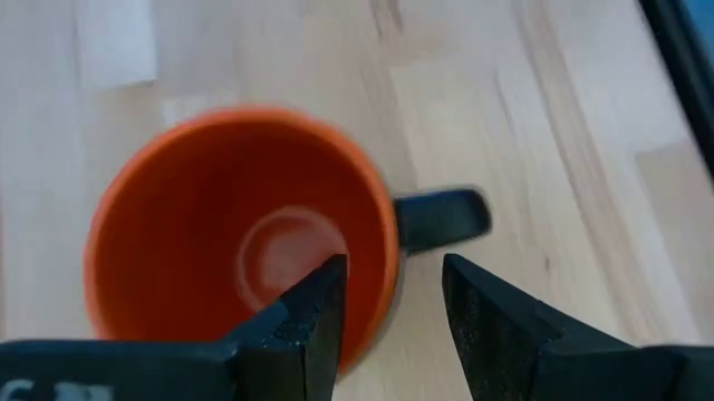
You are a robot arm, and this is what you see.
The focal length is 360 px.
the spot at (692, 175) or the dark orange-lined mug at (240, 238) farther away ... The spot at (692, 175).
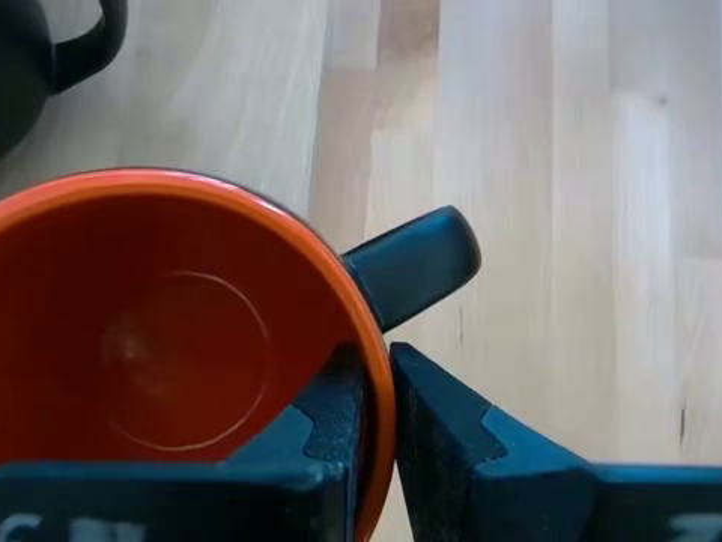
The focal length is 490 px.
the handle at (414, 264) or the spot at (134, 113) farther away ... The spot at (134, 113).
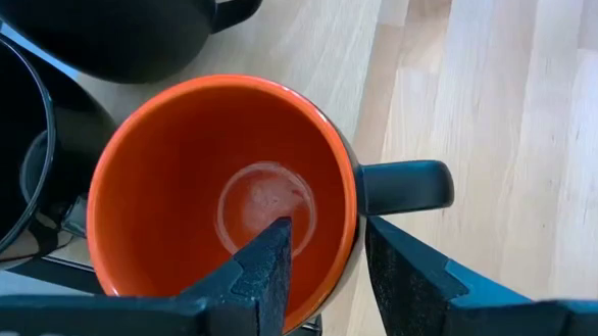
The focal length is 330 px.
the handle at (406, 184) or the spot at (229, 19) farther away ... The spot at (229, 19).
